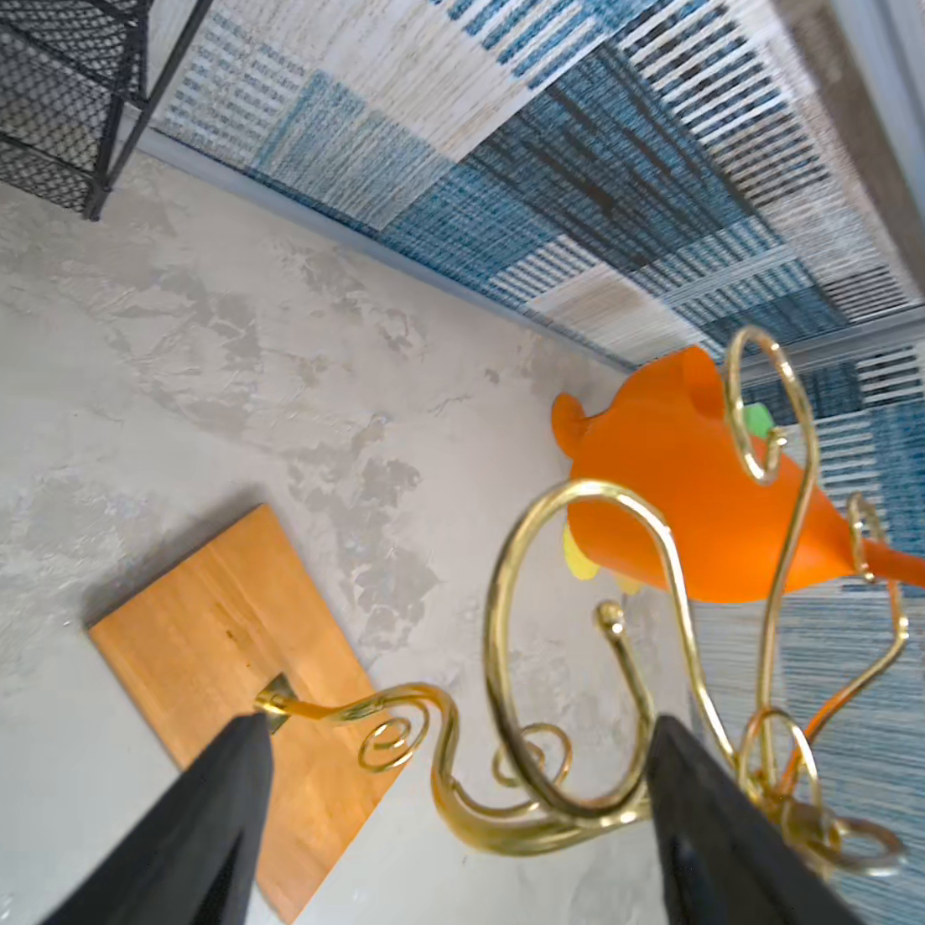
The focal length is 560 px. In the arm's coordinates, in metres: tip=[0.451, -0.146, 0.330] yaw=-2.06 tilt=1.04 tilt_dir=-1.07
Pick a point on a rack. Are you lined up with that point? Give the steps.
Rack: at (42, 20)
Where the gripper would land if it went straight down: (56, 676)
Error right in the image ≈ -0.080 m
Error up in the image ≈ 0.311 m
Image right, in the arm's axes = (cos(yaw), sin(yaw)) = (cos(-2.06), sin(-2.06)) = (-0.470, -0.883)
Image up, in the arm's axes = (-sin(yaw), cos(yaw)) = (0.883, -0.470)
Move = error right × image right + error up × image up = -0.080 × (-0.470, -0.883) + 0.311 × (0.883, -0.470) = (0.312, -0.076) m
New position = tip + move = (0.451, -0.146) + (0.312, -0.076) = (0.763, -0.222) m
Distance to move = √(0.312² + (-0.076)²) = 0.321 m
Lined up (within 0.02 m)? 0.321 ≥ 0.02, so no
